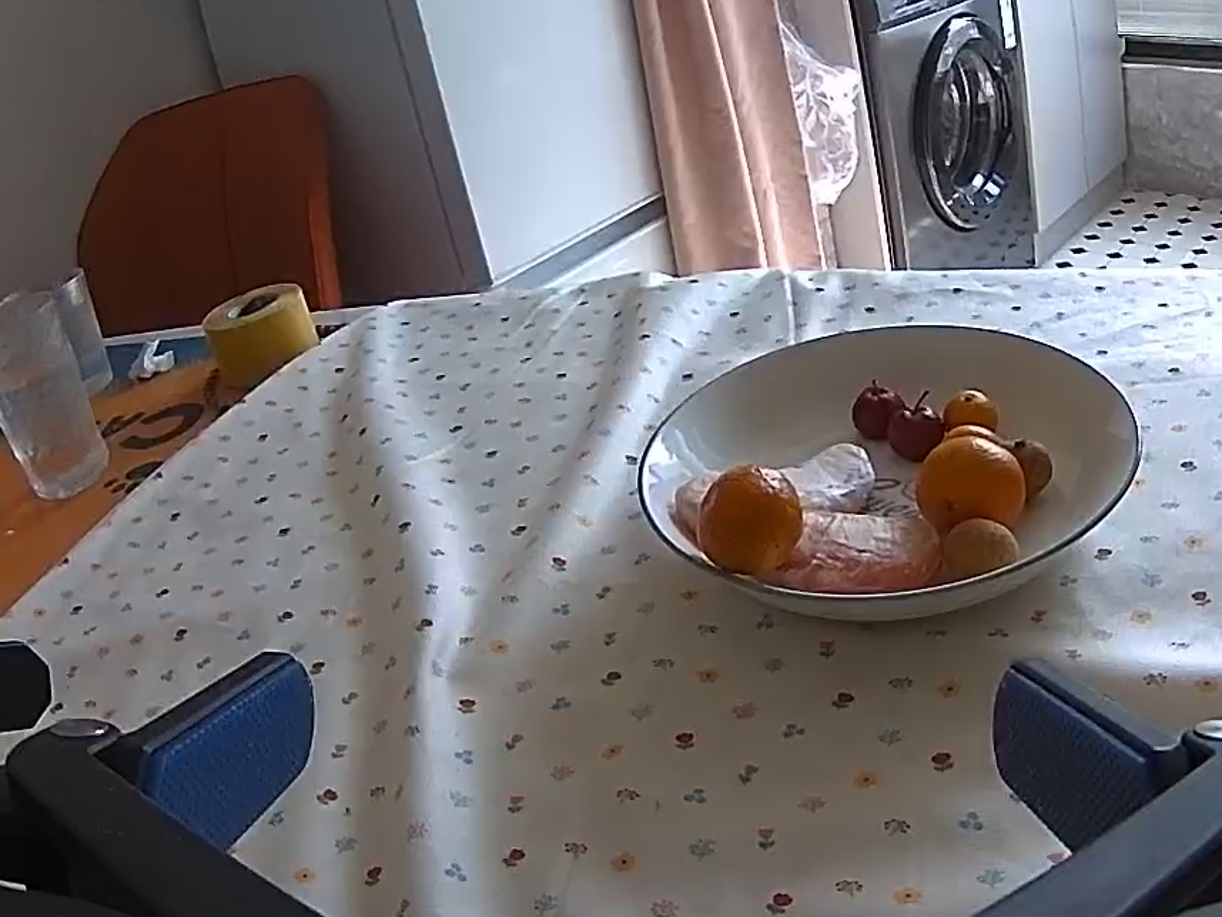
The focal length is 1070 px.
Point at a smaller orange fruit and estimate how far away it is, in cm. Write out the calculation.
Position in the image: (747, 525)
Opposite edges: (734, 571), (768, 469)
Apparent size = √((768 − 734)² + (571 − 469)²) = 108 px
Real size ≈ 3.7 cm
Distance = focal length × real size / apparent size = 1070 × 3.7 / 108 = 36.7 cm
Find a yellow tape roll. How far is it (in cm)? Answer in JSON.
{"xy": [257, 333], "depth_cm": 72.3}
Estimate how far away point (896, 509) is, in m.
0.436
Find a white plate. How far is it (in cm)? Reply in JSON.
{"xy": [787, 402], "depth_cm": 49.9}
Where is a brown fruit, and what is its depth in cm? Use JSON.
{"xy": [977, 545], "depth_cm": 36.7}
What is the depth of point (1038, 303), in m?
0.594
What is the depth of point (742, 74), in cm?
143.2
